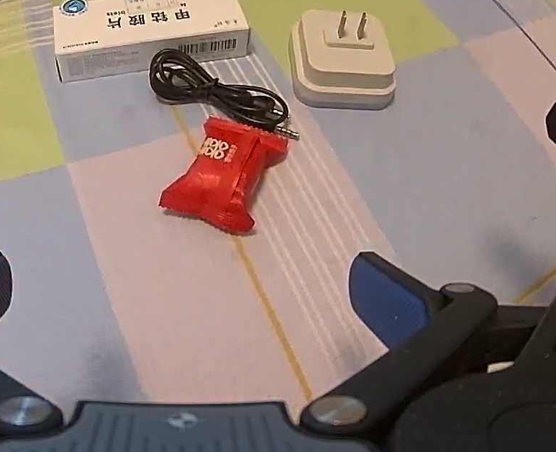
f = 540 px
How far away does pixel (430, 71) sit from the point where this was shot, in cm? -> 36 cm.
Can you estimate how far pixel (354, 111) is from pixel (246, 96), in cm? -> 7 cm.
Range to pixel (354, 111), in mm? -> 328 mm.
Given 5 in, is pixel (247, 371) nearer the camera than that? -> No.
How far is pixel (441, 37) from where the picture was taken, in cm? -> 38 cm.
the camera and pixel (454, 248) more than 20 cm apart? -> Yes.
